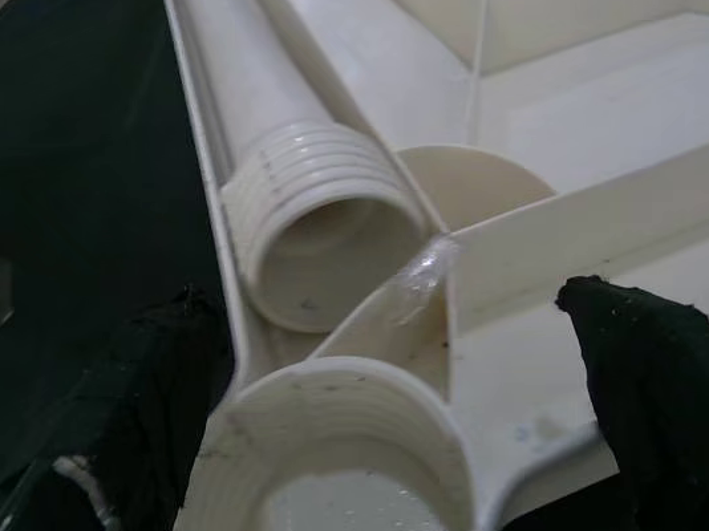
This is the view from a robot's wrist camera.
camera range to the spot at pixel (688, 238) (millimeters): 159
depth of the spot at pixel (129, 341) (millimeters): 76
the spot at pixel (283, 470) range from camera (millimeters): 119
closer to viewer the spot at pixel (603, 442) vs the spot at pixel (149, 414): spot at pixel (149, 414)
the spot at pixel (590, 320) distance from lens (millimeters): 92
